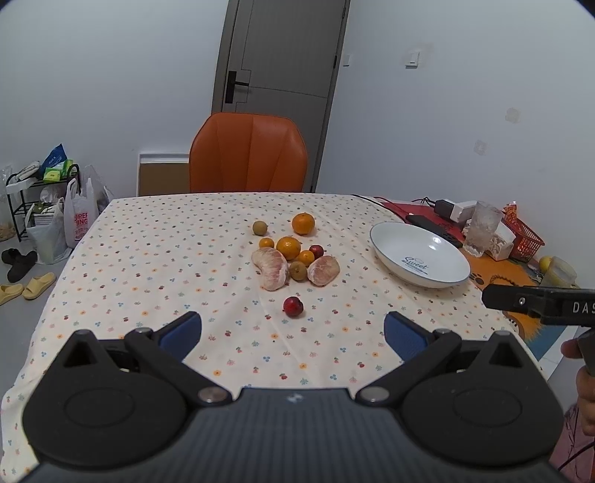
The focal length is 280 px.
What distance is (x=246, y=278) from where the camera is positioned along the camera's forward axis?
0.392m

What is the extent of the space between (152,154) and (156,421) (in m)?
2.074

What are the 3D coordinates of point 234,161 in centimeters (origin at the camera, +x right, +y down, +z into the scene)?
(-25.3, -36.6, 111.2)

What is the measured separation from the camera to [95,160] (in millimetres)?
1560

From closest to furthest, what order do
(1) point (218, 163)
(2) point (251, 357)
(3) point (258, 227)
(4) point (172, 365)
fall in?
(4) point (172, 365) < (2) point (251, 357) < (3) point (258, 227) < (1) point (218, 163)

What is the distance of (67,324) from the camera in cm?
24.5

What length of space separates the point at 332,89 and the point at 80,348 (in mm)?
2268

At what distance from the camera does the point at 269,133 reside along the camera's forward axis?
1.106 meters

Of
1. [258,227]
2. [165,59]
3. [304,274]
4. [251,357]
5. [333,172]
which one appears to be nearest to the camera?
[251,357]

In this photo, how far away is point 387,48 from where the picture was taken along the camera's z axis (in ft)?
4.169

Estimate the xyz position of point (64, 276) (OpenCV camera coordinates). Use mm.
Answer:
(-347, 43, 309)

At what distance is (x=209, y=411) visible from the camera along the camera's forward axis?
0.051 metres

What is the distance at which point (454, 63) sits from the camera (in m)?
0.879

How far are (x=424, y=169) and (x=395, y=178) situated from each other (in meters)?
0.225

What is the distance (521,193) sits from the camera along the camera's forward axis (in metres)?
0.725

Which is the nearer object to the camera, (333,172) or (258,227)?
(258,227)

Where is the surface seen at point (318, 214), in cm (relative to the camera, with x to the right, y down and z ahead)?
(5.6, -7.7, 63.0)

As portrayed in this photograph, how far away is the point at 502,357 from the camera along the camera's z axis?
7.2 centimetres

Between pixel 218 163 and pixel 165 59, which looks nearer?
pixel 218 163

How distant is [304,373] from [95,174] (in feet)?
6.216

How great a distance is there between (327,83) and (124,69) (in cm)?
152.0

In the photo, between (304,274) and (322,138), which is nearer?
(304,274)

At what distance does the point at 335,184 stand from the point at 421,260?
1.576 meters
